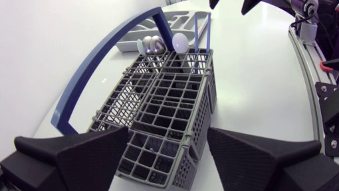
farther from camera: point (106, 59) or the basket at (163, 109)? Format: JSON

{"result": "point (106, 59)"}

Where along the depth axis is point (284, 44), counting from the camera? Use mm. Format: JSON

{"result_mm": 352}

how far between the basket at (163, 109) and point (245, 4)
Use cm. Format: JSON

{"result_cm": 19.3}

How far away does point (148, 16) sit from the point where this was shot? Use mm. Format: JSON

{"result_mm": 177}

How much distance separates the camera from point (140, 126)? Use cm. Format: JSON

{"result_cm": 18.3}

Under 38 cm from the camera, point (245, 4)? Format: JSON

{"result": true}

